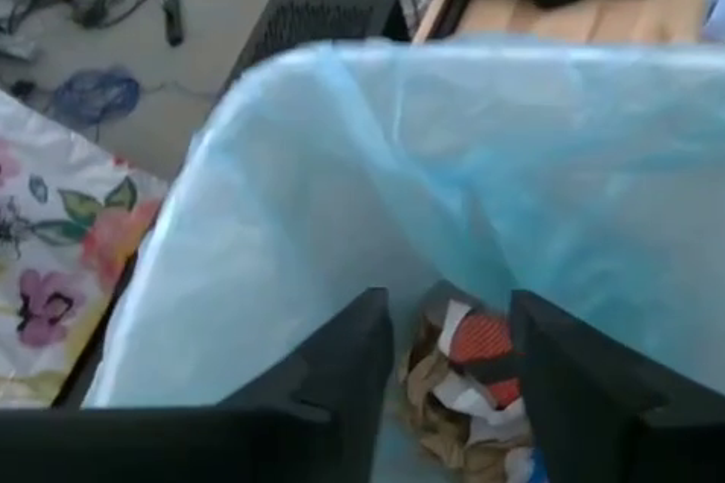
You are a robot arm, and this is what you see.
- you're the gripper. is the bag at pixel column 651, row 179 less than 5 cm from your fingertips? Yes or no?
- No
